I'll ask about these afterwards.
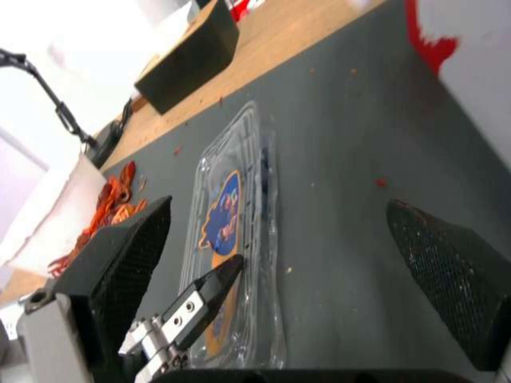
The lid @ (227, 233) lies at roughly 0.248 metres from the camera.
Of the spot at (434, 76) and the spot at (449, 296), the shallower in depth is the spot at (449, 296).
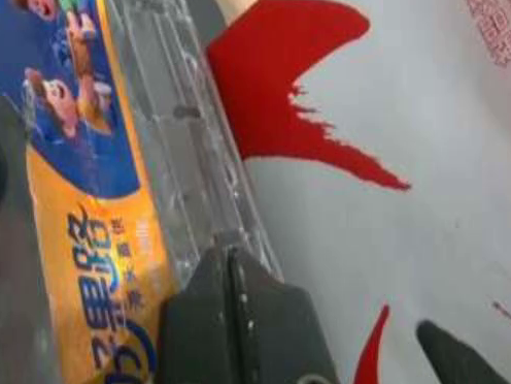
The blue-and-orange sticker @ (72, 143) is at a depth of 0.132 metres.
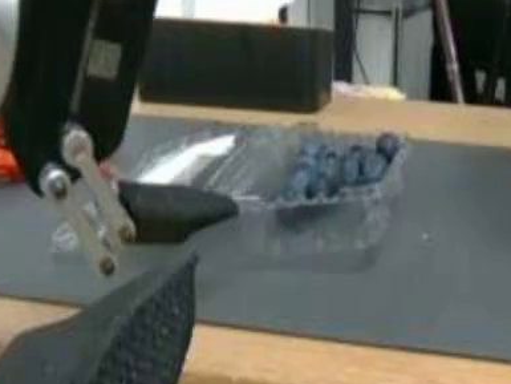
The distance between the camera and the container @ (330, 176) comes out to 0.459 metres.
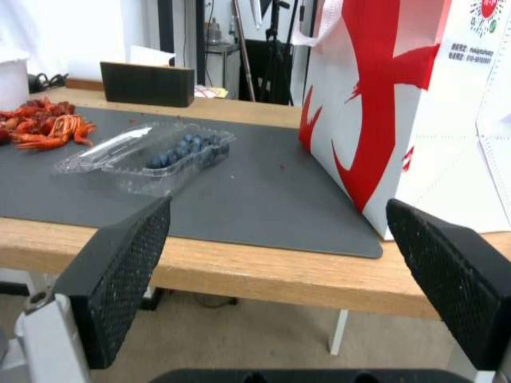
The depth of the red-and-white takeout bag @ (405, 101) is 0.258 metres.
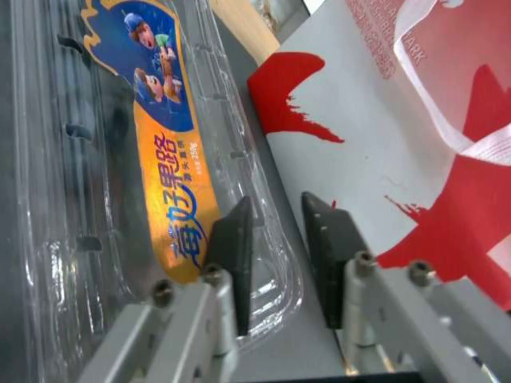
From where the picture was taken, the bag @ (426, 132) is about 0.221 metres away.
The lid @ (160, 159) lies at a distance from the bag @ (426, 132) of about 0.220 metres.
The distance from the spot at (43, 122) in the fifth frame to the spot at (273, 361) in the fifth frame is 0.170 metres.
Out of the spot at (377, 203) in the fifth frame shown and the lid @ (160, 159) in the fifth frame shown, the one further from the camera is the spot at (377, 203) in the fifth frame shown.
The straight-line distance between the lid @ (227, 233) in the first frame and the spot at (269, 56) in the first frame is 0.286 metres.
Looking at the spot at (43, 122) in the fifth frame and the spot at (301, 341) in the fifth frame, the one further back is the spot at (301, 341) in the fifth frame.
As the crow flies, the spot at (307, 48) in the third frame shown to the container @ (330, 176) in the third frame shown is 0.345 metres.
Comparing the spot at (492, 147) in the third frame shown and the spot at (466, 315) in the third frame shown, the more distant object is the spot at (492, 147) in the third frame shown.
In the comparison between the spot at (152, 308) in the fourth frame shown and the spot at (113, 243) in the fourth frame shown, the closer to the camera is the spot at (113, 243) in the fourth frame shown.
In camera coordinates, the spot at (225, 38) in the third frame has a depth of 0.808 metres.
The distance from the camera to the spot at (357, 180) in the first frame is 0.226 metres.
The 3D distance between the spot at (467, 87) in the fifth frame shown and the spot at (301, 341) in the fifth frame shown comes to 0.205 metres.
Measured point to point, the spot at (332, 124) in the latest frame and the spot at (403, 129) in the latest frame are 0.066 metres apart.
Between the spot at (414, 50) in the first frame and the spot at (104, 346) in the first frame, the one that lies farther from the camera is the spot at (414, 50) in the first frame.
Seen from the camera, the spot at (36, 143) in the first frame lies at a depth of 1.054 metres.
